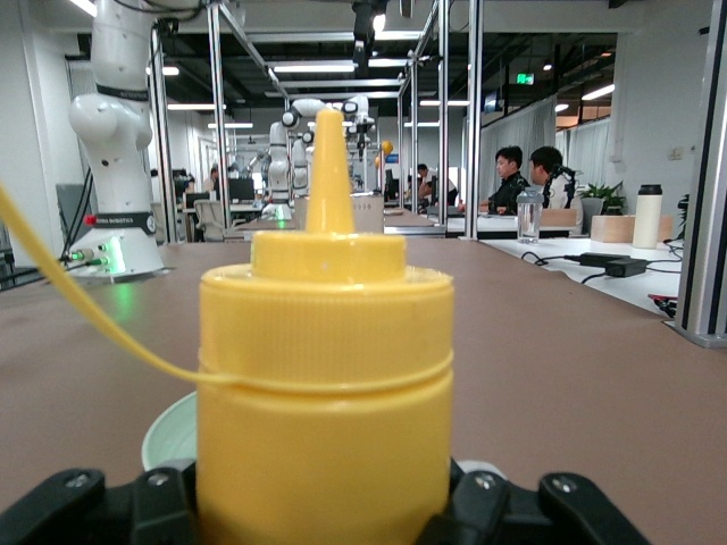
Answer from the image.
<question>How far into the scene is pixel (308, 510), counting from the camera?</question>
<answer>Approx. 8.6 centimetres</answer>
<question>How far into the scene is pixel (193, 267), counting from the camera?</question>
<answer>Approx. 113.2 centimetres</answer>
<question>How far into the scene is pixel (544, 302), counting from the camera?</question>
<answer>Approx. 72.8 centimetres</answer>
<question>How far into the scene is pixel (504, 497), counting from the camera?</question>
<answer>Approx. 10.4 centimetres</answer>
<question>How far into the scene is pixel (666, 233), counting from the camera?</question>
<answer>Approx. 152.9 centimetres</answer>
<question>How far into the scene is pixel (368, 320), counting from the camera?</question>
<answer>Approx. 8.7 centimetres</answer>
